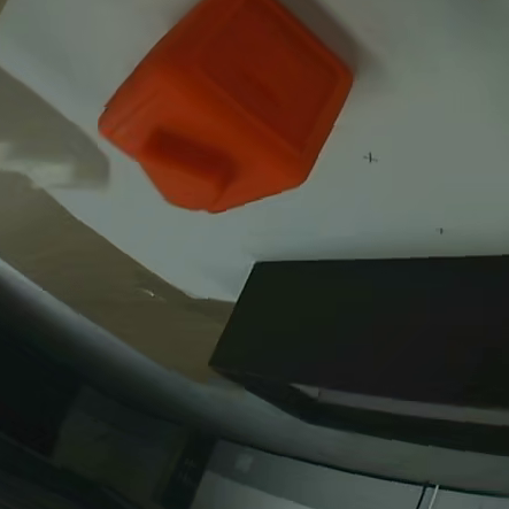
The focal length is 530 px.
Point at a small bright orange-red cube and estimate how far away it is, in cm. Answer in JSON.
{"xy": [229, 107], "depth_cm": 11.0}
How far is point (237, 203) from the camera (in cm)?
13.7
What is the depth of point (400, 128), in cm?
15.0
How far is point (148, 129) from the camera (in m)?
0.120
